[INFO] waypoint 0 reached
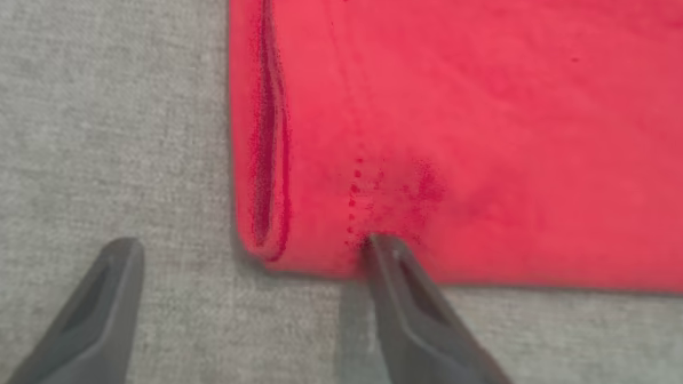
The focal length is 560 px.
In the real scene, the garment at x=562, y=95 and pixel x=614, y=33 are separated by 2.9 centimeters, point to point.
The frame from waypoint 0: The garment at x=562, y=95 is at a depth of 13.7 centimeters.
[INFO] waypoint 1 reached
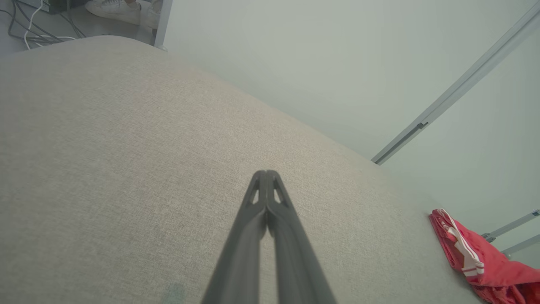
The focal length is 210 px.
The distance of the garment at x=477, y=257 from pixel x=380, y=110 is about 57.8 centimeters.
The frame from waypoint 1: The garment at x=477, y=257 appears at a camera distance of 35.7 centimeters.
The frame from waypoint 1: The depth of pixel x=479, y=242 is 39.7 centimeters.
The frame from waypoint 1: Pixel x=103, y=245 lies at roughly 16.1 centimeters from the camera.
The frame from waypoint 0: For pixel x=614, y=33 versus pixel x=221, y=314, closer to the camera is pixel x=221, y=314.
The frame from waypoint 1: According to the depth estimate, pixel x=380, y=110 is 79.5 centimeters from the camera.
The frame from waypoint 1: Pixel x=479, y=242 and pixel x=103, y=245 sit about 61.0 centimeters from each other.
